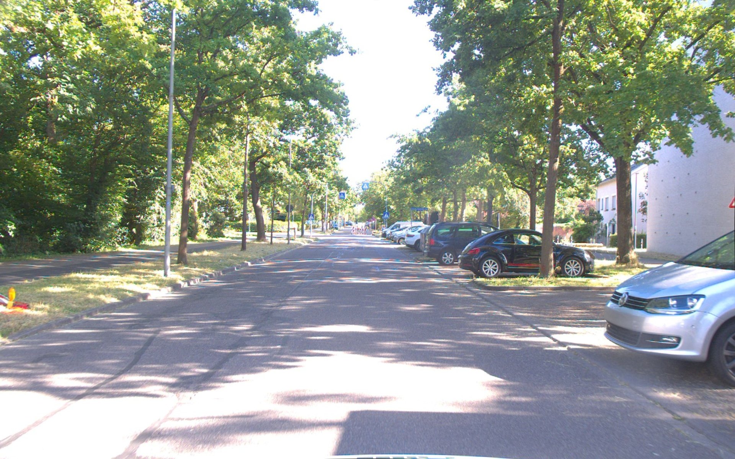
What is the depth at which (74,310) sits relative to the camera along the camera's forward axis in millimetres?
10711

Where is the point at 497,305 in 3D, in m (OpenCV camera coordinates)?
(2.49, 1.52, 12.35)

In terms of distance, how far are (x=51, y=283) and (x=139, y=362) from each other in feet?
27.6

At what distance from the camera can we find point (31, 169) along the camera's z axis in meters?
28.3

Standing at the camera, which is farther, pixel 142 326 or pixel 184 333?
pixel 142 326

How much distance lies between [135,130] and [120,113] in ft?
2.51

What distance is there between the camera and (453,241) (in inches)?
1008

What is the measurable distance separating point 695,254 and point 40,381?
7567 millimetres

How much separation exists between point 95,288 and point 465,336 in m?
8.30

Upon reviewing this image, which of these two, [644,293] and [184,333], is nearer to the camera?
[644,293]

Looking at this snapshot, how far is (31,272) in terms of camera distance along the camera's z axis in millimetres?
17043

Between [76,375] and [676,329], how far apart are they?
6167mm

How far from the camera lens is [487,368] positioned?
672 cm

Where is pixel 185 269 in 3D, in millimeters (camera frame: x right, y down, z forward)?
(-6026, 1330, 19814)

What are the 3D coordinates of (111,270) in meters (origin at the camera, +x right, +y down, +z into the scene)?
(-7.65, 1.25, 18.02)

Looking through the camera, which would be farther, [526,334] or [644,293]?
[526,334]

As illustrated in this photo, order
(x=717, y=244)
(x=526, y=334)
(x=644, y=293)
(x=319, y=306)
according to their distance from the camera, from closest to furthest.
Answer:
(x=644, y=293) < (x=717, y=244) < (x=526, y=334) < (x=319, y=306)

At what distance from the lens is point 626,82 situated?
55.6 feet

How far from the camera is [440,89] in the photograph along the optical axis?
20139mm

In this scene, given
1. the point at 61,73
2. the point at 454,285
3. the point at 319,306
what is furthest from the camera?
the point at 61,73

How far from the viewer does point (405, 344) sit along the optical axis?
8.06m

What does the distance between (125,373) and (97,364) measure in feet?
1.76

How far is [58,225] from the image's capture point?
2618 centimetres
